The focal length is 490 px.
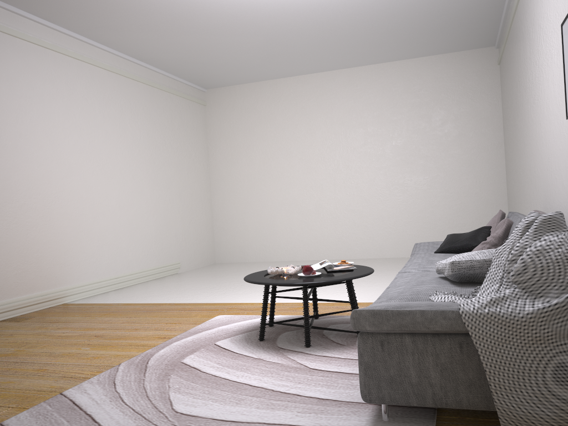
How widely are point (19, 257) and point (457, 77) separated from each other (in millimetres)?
6522

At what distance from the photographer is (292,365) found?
2.83 m

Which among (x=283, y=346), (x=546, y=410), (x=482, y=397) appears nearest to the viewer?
(x=546, y=410)

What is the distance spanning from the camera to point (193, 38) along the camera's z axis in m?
6.39

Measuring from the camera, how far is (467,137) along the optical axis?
773 cm

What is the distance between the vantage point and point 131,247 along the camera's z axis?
6.81 m

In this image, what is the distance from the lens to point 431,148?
7.90 metres

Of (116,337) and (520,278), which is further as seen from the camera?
(116,337)

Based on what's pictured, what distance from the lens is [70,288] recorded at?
5693mm

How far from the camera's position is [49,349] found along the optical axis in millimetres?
3605

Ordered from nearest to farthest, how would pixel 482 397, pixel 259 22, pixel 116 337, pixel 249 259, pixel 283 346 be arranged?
pixel 482 397, pixel 283 346, pixel 116 337, pixel 259 22, pixel 249 259

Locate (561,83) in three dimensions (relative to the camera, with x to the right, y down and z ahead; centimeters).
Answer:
(177, -89, 337)

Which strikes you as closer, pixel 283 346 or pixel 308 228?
pixel 283 346

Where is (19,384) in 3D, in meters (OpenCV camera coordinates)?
(-1.65, 0.99, 2.85)

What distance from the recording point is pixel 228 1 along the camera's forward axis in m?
5.35

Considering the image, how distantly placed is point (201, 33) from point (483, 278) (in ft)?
16.4

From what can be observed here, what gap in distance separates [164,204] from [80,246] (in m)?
1.88

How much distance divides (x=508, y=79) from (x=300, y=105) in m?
3.45

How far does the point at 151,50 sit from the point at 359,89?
3372mm

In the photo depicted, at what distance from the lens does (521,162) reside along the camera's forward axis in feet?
18.8

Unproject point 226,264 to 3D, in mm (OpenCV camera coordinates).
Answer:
(-1377, 911, 8720)

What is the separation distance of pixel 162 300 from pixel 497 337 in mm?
4350
